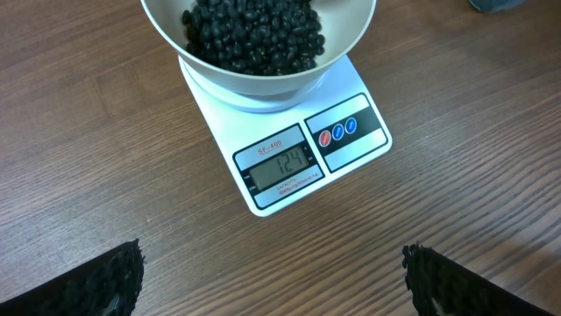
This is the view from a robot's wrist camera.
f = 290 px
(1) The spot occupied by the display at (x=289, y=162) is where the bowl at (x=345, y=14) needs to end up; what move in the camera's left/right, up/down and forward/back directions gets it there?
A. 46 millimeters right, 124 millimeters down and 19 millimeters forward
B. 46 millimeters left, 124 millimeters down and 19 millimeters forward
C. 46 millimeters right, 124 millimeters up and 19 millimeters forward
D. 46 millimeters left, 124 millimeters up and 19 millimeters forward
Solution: B. 46 millimeters left, 124 millimeters down and 19 millimeters forward
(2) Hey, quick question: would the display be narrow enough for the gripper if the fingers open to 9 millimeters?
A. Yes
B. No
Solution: B. No
